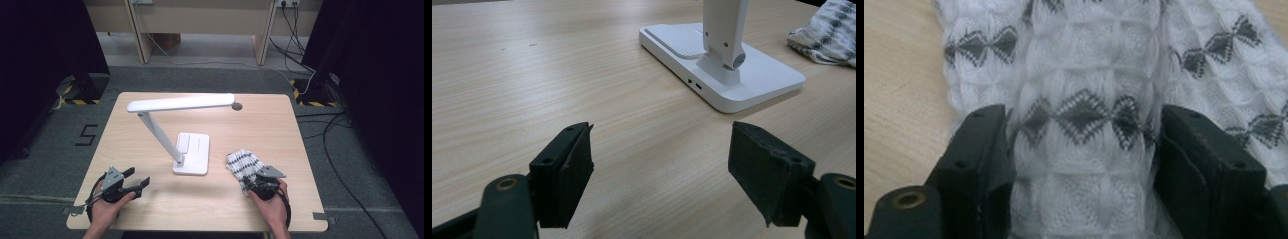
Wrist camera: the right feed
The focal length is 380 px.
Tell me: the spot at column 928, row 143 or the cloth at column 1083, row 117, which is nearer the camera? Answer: The nearer one is the cloth at column 1083, row 117.
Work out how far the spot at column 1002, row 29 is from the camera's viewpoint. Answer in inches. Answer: It's about 4.1 inches away.
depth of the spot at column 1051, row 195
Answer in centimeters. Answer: I'd estimate 7.3 centimeters.
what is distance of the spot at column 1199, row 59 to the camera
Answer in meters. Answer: Roughly 0.136 meters.
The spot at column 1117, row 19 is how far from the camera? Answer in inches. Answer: 3.5 inches from the camera.
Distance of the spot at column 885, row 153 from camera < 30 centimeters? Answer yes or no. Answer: yes
